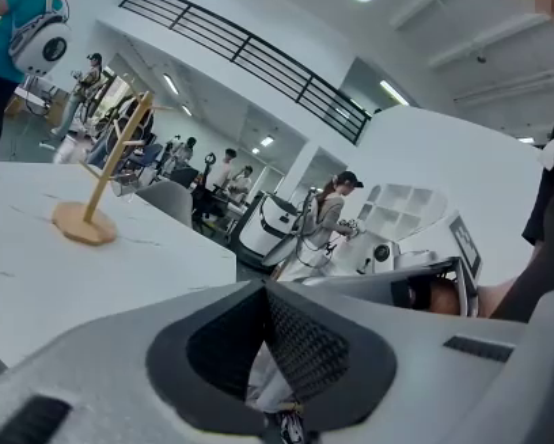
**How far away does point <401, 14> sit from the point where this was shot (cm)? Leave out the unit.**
227.6

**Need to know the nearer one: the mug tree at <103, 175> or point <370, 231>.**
mug tree at <103, 175>

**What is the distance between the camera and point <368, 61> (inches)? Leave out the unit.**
130.7

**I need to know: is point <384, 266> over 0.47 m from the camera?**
no

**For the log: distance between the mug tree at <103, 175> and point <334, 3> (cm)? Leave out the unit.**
490.0

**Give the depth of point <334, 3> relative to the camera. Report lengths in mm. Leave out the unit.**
2537

